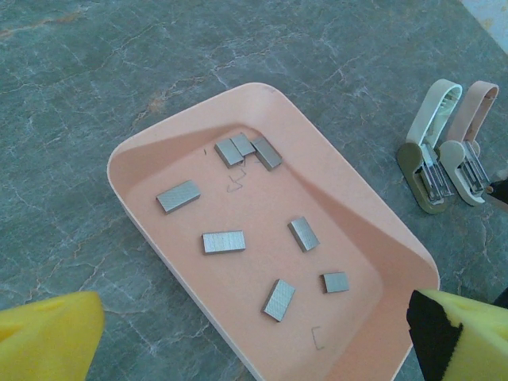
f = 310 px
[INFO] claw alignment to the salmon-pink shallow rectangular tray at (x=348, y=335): Right: 6.1 centimetres, down: 10.1 centimetres.
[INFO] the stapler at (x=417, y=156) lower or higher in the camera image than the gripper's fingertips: Higher.
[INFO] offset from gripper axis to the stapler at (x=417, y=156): Right: 14.4 centimetres, down: 2.0 centimetres.
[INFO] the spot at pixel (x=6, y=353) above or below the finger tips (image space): Below.
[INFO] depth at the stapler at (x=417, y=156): 27.5 centimetres.
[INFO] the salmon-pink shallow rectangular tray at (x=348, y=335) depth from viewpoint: 20.2 centimetres.
